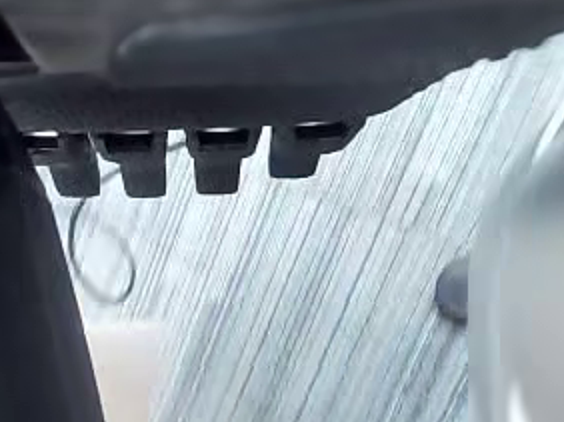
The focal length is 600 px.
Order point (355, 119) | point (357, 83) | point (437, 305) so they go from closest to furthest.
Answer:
point (357, 83) → point (355, 119) → point (437, 305)

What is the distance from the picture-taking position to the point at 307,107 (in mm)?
82

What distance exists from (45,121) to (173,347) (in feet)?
1.993

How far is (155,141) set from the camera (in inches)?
4.07

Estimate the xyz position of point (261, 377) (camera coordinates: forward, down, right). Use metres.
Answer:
(0.622, 0.172, -0.021)

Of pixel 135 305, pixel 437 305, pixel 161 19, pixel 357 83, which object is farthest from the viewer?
pixel 135 305

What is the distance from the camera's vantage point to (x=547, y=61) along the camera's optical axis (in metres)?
0.607

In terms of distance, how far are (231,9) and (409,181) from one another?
0.580 metres

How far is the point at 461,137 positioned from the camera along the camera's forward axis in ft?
2.012

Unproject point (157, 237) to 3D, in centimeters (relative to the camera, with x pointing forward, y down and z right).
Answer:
(67.2, 2.8, -14.0)

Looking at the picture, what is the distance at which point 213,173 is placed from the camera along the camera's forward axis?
119mm

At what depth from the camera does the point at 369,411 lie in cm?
59.5

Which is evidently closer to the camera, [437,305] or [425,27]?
[425,27]

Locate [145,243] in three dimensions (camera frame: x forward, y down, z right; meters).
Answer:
(0.674, 0.035, -0.155)

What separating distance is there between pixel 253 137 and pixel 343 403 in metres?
0.538

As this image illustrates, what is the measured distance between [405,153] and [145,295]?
308 millimetres

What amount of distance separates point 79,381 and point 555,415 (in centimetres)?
15.4

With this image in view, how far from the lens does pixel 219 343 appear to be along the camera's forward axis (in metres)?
0.638

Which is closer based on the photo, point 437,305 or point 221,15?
point 221,15

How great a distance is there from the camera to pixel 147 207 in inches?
26.75

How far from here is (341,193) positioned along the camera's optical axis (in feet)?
2.075

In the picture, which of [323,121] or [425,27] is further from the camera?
[323,121]

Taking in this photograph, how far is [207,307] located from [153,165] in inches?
21.49
